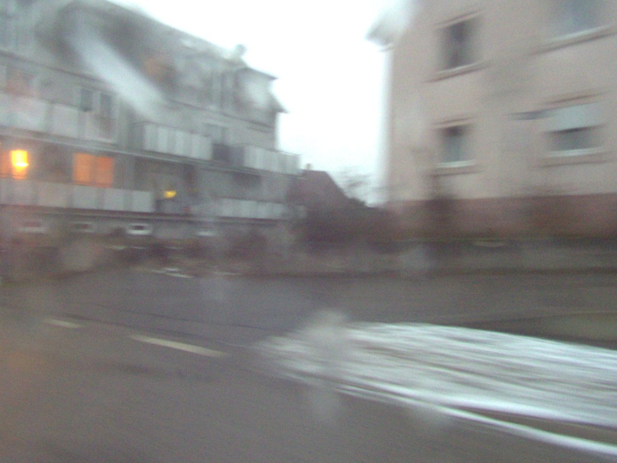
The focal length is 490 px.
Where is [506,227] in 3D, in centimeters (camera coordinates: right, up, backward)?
(460, 10, -1212)

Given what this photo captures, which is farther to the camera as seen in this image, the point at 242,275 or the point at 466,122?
the point at 466,122

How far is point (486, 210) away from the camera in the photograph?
1282 cm

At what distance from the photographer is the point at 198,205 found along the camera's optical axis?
74.9 ft

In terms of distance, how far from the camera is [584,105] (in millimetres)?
11220

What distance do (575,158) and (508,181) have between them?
148 centimetres

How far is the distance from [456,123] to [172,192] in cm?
1558

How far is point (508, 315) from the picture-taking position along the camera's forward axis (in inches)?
269

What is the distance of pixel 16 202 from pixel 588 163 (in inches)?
662

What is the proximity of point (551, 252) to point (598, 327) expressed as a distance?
4356 millimetres

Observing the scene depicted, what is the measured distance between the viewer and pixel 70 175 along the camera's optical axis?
57.3 ft

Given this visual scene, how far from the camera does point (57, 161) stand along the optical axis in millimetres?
19150

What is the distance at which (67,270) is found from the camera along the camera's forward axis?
14.6 metres

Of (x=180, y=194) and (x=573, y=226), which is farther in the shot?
(x=180, y=194)

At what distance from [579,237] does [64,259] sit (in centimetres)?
1362

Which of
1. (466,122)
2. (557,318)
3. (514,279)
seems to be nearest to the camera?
(557,318)

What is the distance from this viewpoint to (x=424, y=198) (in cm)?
1420

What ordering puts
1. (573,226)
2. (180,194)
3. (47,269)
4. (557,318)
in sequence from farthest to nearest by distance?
(180,194) → (47,269) → (573,226) → (557,318)

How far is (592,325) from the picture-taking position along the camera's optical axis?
20.5 ft

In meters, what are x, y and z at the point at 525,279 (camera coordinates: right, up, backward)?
(4.26, -0.93, -10.31)

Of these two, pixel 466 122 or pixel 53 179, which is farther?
pixel 53 179

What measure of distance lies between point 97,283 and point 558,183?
458 inches

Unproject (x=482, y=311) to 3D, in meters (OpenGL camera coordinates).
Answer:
(2.42, -1.10, -7.23)
